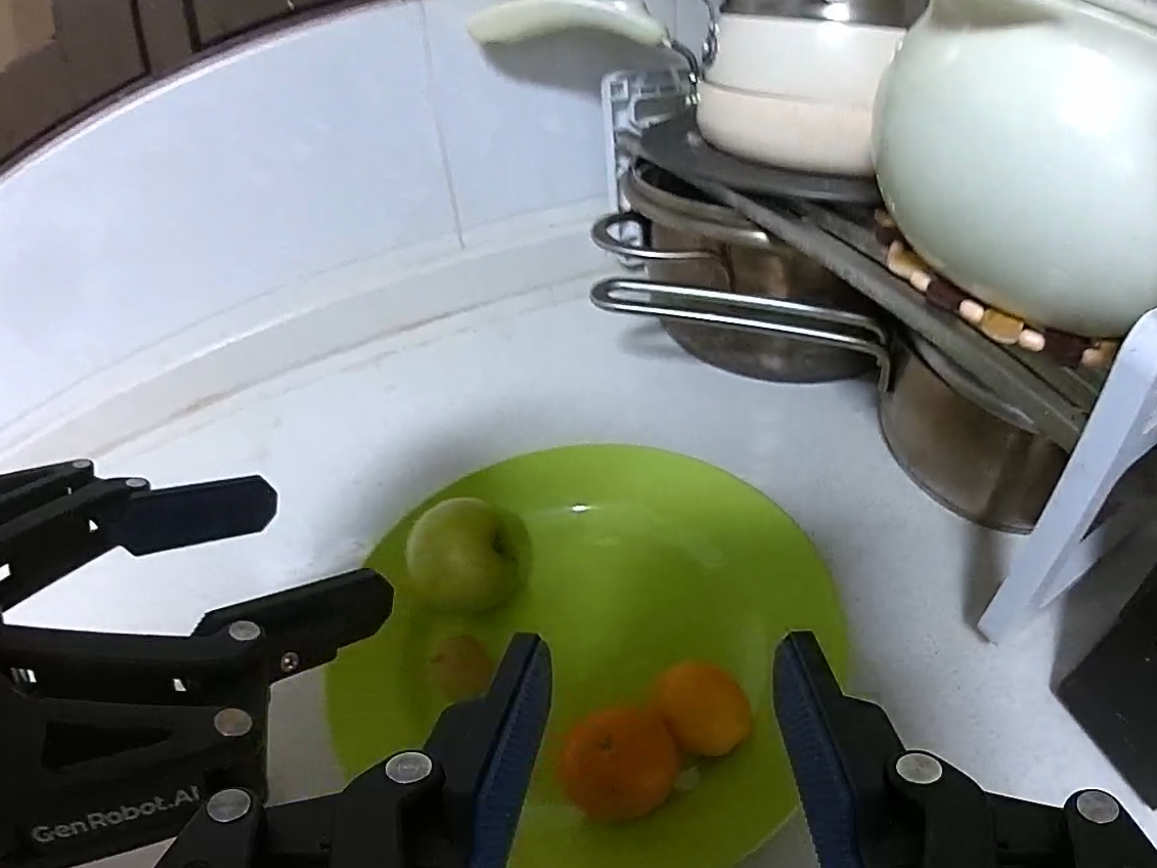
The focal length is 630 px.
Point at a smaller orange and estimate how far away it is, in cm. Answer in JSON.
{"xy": [701, 700], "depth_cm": 21.1}
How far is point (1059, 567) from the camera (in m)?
0.200
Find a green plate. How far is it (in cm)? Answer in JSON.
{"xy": [661, 561], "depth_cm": 29.0}
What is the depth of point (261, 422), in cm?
38.4
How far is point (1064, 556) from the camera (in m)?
0.196
